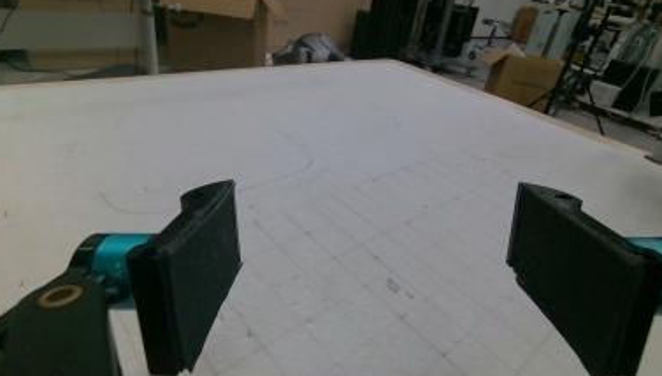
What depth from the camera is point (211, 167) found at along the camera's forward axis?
10.33 inches

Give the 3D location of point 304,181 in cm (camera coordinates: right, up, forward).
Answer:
(-1.8, 0.4, 26.4)

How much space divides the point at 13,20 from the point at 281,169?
71.99 inches

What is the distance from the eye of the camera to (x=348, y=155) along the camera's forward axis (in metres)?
0.309

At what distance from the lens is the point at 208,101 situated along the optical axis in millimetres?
364

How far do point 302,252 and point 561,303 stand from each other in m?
0.139

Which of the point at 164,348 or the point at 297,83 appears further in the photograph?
the point at 297,83

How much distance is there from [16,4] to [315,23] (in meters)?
1.844

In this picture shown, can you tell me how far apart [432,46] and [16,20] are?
3.008m

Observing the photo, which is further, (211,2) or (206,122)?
(211,2)

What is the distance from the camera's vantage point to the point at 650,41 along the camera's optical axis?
2.738m

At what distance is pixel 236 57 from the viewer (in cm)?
221.5

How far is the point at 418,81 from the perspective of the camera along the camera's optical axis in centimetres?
54.1

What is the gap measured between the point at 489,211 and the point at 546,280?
0.621ft

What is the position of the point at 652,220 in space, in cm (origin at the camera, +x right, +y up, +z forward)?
(24.7, -2.5, 28.7)

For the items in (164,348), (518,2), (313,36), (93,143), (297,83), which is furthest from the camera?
(518,2)

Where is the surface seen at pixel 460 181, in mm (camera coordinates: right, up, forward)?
(102, 5, 296)

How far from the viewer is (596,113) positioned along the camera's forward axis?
259.7cm

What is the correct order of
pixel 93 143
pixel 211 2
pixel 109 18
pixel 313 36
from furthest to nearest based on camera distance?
pixel 313 36 → pixel 211 2 → pixel 109 18 → pixel 93 143

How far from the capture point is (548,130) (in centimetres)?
43.5

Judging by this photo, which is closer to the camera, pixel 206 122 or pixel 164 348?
pixel 164 348

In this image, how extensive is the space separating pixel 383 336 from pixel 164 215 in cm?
13.5

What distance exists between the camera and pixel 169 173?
24.9 centimetres
